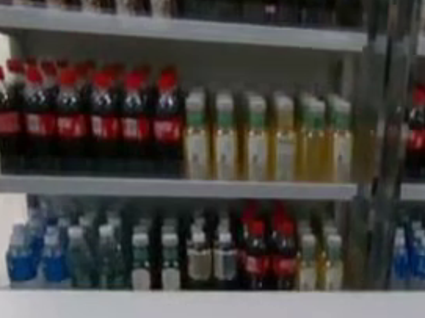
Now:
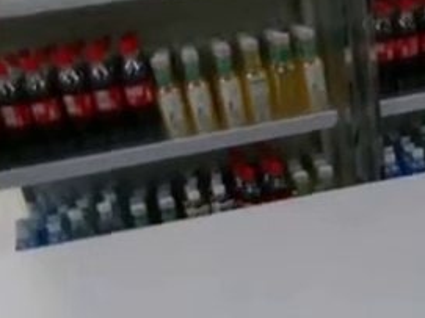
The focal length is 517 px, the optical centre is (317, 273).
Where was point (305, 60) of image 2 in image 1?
[335, 130]
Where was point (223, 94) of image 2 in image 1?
[250, 147]
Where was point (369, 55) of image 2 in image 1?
[399, 139]
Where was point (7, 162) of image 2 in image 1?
[19, 167]
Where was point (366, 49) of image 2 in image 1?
[397, 132]
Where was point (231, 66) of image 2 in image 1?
[263, 121]
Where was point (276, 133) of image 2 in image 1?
[294, 195]
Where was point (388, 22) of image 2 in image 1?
[422, 112]
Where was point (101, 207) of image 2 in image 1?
[103, 230]
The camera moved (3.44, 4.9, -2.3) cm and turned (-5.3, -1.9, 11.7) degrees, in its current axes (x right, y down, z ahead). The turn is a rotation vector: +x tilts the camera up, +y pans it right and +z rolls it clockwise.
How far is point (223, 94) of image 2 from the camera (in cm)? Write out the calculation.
Match in image 1: (250, 147)
Lens distortion: small
With the camera's turn undone = (250, 147) rotated by (5.3, 1.9, -11.7) degrees = (236, 111)
Disparity in y = 111 - 94 = 17 px
Pixels from centre = 111 - 273 = -162 px
Depth = (focal length * move down - pixels from centre * move ahead) / disparity = (517 * 4.9 - (-162) * (-2.3)) / 17 = (2533.3 - 372.6) / 17 = 2160.7 / 17 = 127.1 cm
